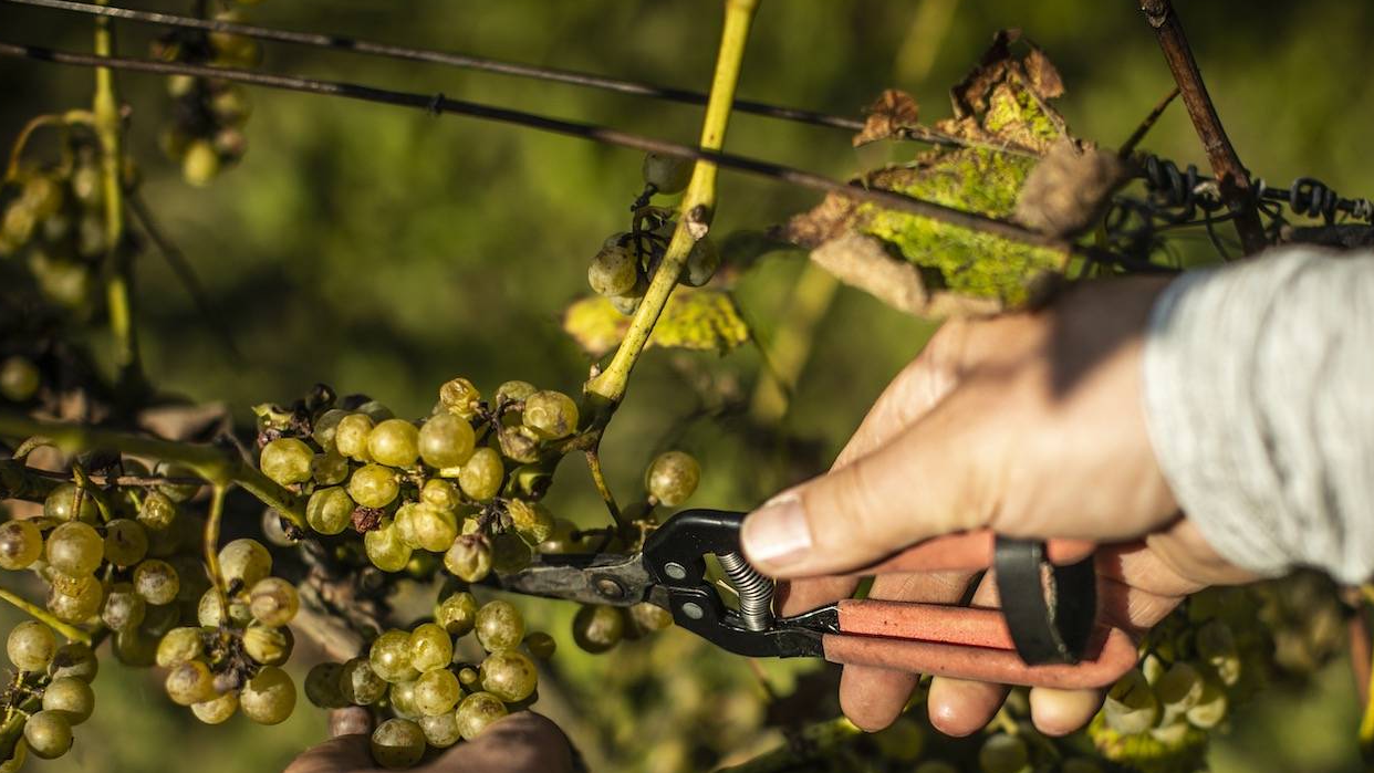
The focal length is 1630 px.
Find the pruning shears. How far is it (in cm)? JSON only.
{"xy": [866, 627], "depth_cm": 46.0}
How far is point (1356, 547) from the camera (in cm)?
39.5
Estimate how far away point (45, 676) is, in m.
0.437
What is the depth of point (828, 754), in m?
0.527
